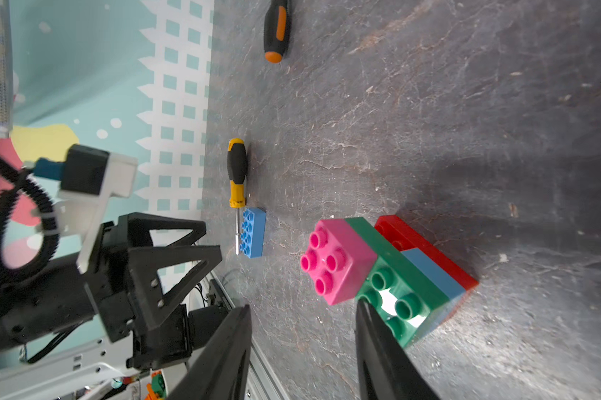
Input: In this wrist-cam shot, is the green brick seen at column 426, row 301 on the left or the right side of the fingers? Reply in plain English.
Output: With respect to the fingers, the green brick seen at column 426, row 301 is located on the right.
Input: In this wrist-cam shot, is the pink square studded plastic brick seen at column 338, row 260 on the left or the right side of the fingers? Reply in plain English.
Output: With respect to the fingers, the pink square studded plastic brick seen at column 338, row 260 is located on the right.
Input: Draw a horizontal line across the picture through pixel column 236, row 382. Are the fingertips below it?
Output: No.
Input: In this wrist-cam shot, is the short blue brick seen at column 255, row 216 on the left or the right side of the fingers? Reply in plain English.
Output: With respect to the fingers, the short blue brick seen at column 255, row 216 is located on the left.
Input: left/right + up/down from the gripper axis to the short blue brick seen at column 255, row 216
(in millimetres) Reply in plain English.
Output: In gripper coordinates, pointing the fingers straight at the short blue brick seen at column 255, row 216 calls for a shift of 65 mm to the left and 96 mm down.
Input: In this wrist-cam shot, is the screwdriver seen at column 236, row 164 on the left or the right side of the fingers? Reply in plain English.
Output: With respect to the fingers, the screwdriver seen at column 236, row 164 is located on the left.
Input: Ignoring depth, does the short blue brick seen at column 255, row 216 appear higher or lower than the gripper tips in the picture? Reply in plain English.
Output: In the picture, the short blue brick seen at column 255, row 216 appears higher than the gripper tips.
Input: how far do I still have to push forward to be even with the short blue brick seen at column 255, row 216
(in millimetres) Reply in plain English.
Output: Ignoring sideways offset, the short blue brick seen at column 255, row 216 is ahead of the fingertips along the gripper's axis by 229 mm.
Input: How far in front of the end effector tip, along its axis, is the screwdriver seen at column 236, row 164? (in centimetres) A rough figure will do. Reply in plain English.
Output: Along the gripper's pointing direction, the screwdriver seen at column 236, row 164 lies ahead of the fingertips by 30 cm.
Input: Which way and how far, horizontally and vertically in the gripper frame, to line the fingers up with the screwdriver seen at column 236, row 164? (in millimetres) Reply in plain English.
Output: To line the gripper up with the screwdriver seen at column 236, row 164 in its own frame, it should move 105 mm to the left and 50 mm down.
